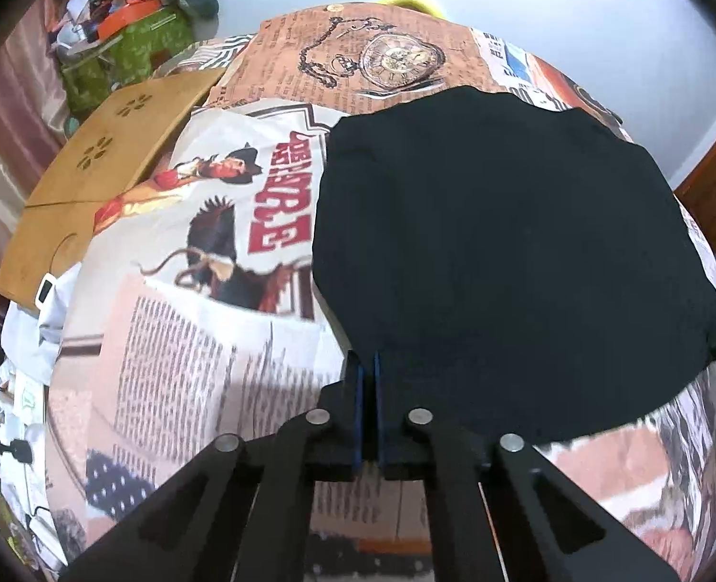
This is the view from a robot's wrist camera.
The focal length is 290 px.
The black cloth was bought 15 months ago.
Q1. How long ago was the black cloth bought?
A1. 15 months ago

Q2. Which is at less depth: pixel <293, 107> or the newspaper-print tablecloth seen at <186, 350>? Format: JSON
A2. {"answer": "newspaper-print tablecloth seen at <186, 350>"}

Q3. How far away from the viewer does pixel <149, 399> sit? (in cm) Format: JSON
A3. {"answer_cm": 11.5}

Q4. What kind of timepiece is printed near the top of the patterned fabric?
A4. A pocket watch on a chain

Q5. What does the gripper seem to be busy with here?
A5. Handling or folding a dark cloth

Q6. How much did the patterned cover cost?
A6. The photo can't tell

